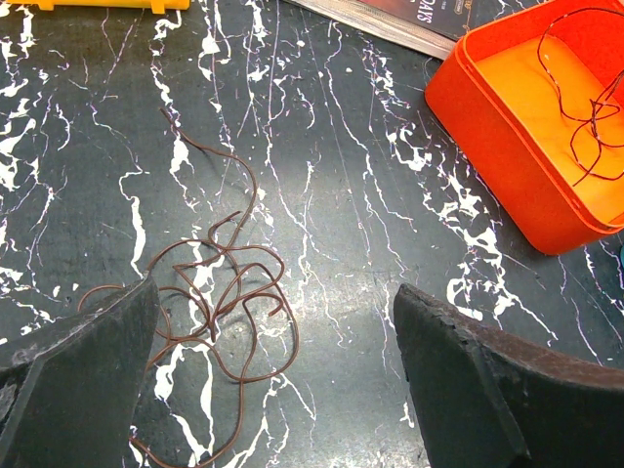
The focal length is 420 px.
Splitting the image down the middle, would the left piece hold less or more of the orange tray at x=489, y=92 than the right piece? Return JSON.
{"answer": "less"}
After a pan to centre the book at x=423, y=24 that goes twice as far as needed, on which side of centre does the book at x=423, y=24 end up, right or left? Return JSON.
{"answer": "left"}
